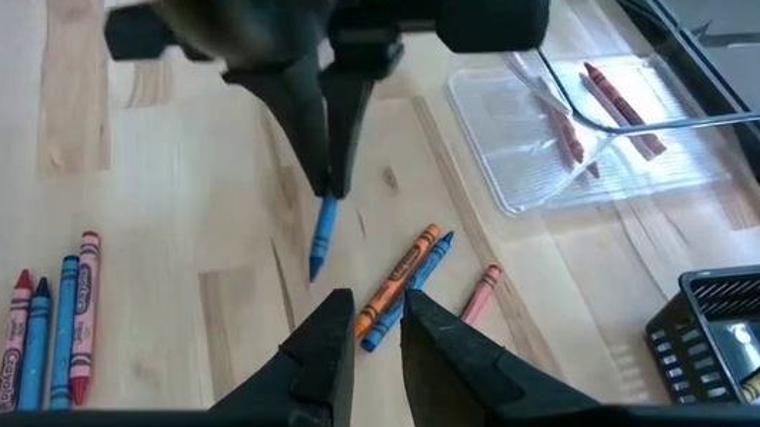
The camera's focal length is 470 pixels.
Q: To reach the black bin at (749, 320) from the image centre, should the gripper move towards or away from the image's right edge?
A: towards
Q: Which way should the black bin at (749, 320) slide to get closer to the centre of the photo, right or left?
A: left
